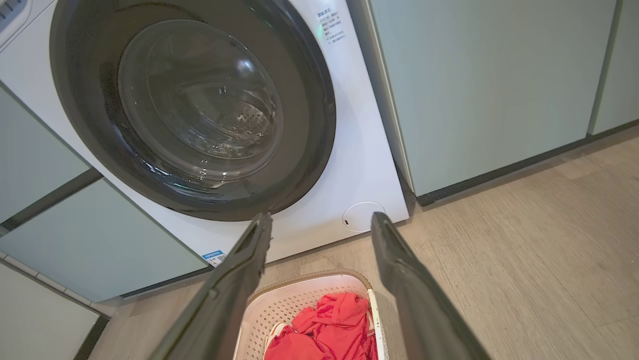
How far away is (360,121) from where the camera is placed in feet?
1.624

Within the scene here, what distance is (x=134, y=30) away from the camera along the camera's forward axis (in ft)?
1.275

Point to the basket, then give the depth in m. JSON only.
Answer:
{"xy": [299, 300], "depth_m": 0.544}

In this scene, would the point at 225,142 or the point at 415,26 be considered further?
the point at 225,142

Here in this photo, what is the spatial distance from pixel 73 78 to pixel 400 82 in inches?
23.00

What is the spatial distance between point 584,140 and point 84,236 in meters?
1.349

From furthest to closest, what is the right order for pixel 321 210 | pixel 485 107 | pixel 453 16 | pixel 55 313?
pixel 55 313, pixel 321 210, pixel 485 107, pixel 453 16

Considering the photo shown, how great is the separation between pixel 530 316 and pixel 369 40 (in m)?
0.575

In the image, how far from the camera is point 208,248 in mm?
709

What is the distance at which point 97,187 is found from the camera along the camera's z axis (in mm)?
576

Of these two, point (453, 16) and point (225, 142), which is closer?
point (453, 16)

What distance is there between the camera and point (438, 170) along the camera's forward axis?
0.594 m

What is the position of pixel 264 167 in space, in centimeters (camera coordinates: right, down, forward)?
(-11.5, -2.4, 53.8)

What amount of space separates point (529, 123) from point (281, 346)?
725 mm

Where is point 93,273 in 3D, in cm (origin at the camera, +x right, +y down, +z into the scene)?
(-74.3, 31.6, 78.5)

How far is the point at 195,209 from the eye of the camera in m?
0.579

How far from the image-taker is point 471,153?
57.0cm

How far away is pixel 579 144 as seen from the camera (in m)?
0.582
